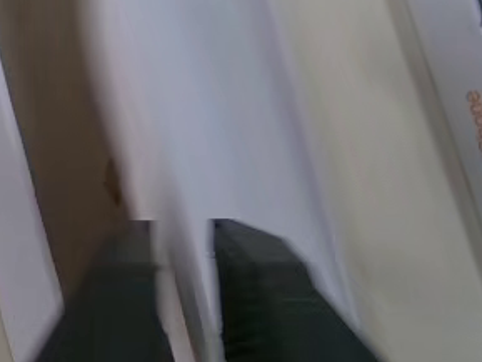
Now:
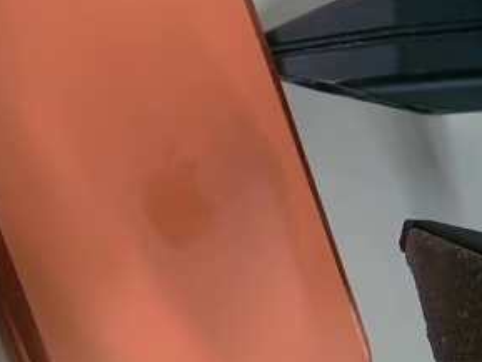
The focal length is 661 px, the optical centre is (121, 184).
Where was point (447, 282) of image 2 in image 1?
on the gripper
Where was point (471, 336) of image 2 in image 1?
on the gripper
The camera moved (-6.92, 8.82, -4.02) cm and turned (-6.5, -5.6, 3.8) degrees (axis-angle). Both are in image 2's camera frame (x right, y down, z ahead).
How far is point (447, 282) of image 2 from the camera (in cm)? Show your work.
In image 1: it moves with the camera, so can't triangulate
Estimated depth ≈ 8.9 cm
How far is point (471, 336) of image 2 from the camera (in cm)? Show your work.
In image 1: it moves with the camera, so can't triangulate
Estimated depth ≈ 8.2 cm
